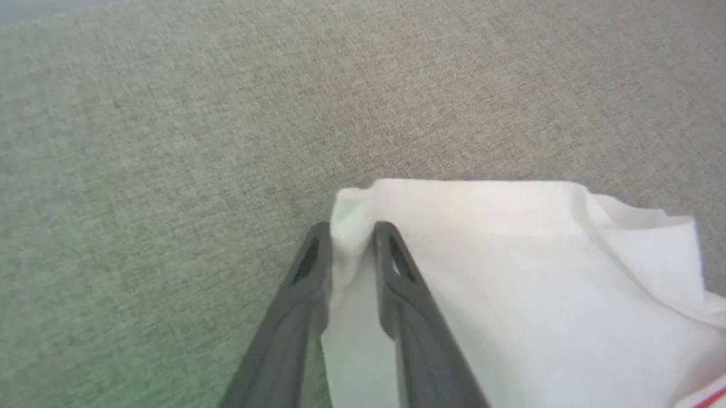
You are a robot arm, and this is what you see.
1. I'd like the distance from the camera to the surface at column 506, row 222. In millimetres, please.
It's 122 millimeters away.
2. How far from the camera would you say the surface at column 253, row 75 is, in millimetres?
Roughly 122 millimeters.
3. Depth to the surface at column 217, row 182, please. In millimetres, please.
Approximately 107 millimeters.
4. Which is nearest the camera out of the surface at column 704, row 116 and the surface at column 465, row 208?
The surface at column 465, row 208, I think.
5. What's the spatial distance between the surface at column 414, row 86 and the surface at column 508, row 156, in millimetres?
approx 46 millimeters
